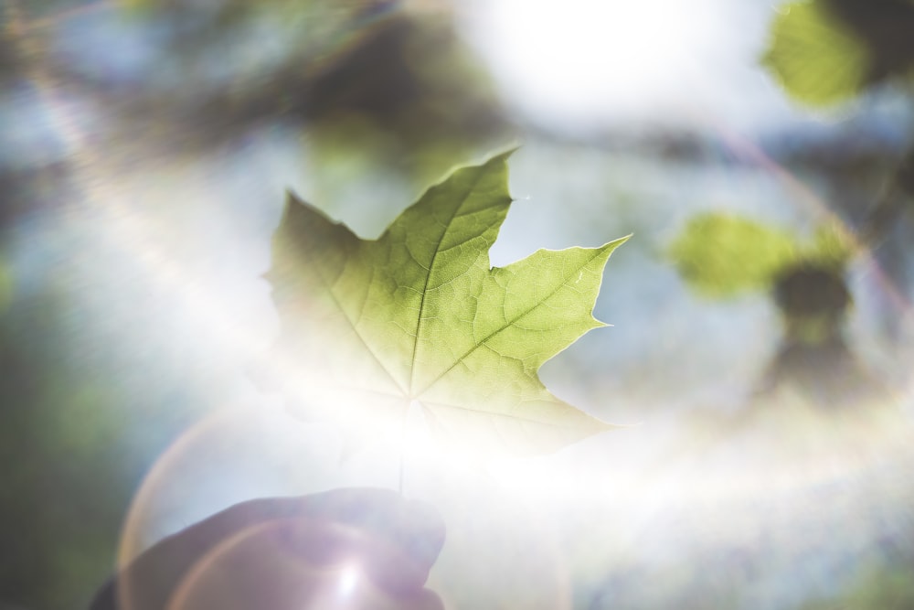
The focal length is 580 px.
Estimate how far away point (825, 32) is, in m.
0.228
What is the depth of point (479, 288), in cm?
14.8
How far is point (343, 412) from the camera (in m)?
0.167
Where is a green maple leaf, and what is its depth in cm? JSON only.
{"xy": [431, 318], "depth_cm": 15.3}
